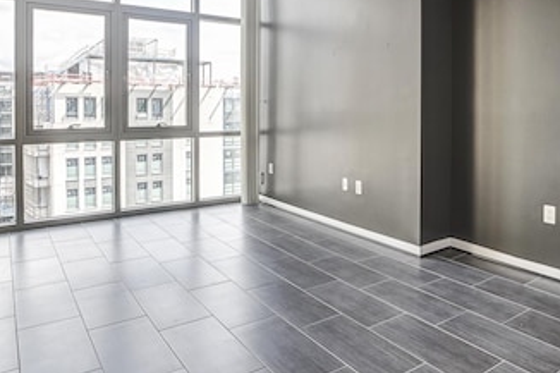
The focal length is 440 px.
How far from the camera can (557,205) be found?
2930 millimetres

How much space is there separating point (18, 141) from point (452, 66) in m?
3.99

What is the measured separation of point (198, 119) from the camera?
5236mm

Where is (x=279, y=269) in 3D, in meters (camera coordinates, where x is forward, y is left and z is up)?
(3.37, -0.01, -0.57)

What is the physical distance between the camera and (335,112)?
14.1 ft

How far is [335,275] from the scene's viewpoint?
127 inches

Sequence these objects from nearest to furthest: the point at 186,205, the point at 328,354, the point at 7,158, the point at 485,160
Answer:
the point at 328,354
the point at 485,160
the point at 7,158
the point at 186,205

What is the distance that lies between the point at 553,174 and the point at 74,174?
4.32 m

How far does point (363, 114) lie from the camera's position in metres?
3.96

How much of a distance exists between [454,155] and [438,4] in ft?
4.09

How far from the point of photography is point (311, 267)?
3395mm

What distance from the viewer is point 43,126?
443cm

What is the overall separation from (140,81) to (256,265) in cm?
258

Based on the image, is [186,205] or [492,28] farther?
[186,205]

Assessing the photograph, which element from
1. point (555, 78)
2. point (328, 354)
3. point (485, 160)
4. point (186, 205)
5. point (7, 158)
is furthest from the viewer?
point (186, 205)

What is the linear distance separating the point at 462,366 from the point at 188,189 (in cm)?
384

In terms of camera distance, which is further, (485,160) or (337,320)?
(485,160)

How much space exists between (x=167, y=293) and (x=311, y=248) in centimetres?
130

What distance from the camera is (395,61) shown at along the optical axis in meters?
3.53

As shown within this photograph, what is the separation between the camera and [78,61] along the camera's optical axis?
14.8 ft

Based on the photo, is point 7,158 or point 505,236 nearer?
point 505,236

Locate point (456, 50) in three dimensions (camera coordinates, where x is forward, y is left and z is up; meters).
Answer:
(3.44, -1.46, 1.13)

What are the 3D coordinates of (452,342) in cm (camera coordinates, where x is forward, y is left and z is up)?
(230, -87, -76)
